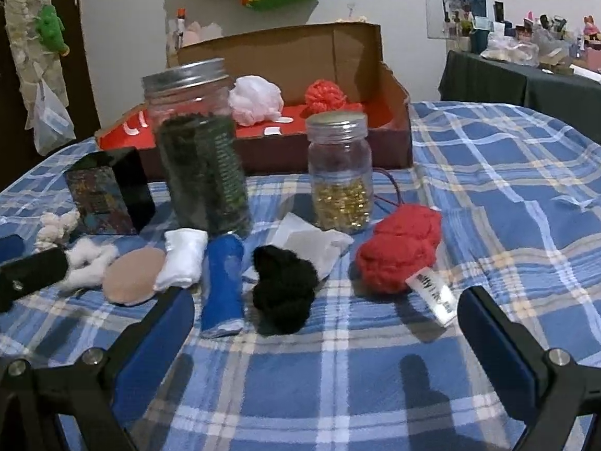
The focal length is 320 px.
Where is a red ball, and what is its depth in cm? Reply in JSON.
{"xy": [325, 97], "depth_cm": 45.2}
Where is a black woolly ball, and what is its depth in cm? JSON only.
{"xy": [285, 287], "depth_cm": 14.7}
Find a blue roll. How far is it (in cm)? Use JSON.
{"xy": [222, 284], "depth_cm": 16.8}
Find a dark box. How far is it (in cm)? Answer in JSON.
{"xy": [110, 195], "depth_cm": 22.1}
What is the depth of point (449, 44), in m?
1.237
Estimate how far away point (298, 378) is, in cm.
12.9
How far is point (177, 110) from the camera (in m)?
0.169
